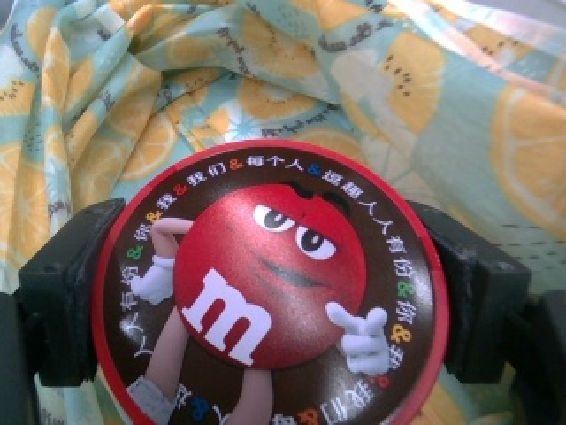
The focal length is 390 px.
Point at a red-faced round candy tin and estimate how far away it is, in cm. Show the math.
Position in the image: (269, 309)
Edge pixels: (95, 284), (442, 280)
Apparent size = sqrt((442 - 95)**2 + (284 - 280)**2) = 347 px
Physical size ~ 6.7 cm
Depth = focal length * physical size / apparent size = 390 * 6.7 / 347 = 7.5 cm
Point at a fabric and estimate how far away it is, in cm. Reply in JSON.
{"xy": [444, 89], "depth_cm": 10.4}
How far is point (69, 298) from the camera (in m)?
0.068
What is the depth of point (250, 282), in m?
0.073
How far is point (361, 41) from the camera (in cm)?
12.2
